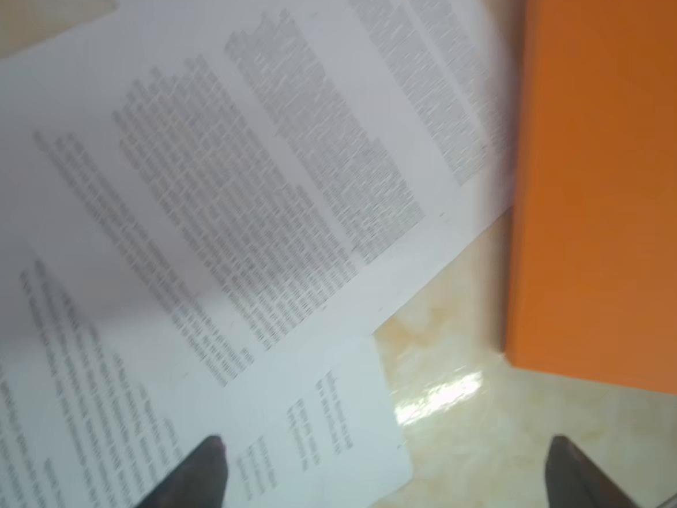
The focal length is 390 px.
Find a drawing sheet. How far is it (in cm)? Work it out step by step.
Pixel: (241, 157)
Edges: (53, 272), (503, 48)
Span in the image = √((503 - 53)² + (272 - 48)²) = 503 px
Real span ≈ 29.1 cm
Distance from the camera = focal length · real span / span in the image = 390 · 29.1 / 503 = 22.6 cm
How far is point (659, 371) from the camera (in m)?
0.20
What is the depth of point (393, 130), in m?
0.24
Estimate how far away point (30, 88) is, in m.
0.18
